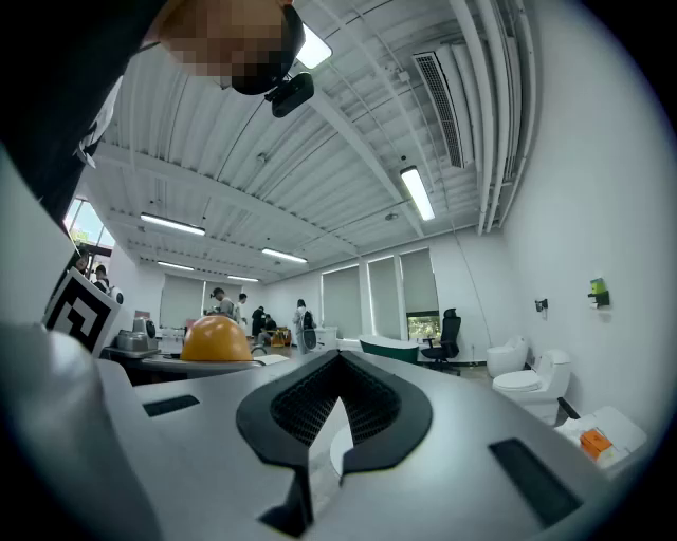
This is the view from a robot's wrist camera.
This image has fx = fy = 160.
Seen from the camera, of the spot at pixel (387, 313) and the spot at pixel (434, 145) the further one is the spot at pixel (387, 313).
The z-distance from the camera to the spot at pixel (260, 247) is 3.80 metres.
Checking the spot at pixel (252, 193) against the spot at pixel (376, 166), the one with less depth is the spot at pixel (376, 166).
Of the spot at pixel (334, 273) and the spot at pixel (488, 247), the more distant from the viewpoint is the spot at pixel (334, 273).
